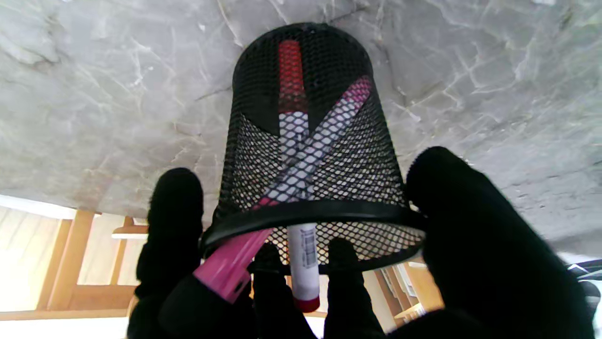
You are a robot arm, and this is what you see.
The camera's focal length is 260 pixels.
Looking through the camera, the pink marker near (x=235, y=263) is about 7.6 cm away.
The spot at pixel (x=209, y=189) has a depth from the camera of 25.6 cm.
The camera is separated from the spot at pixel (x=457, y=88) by 15.6 cm.
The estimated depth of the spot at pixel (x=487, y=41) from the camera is 13.0 cm.
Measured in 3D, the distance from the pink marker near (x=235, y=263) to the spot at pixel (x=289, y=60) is 8.3 cm.
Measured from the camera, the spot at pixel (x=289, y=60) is 10.9 cm away.
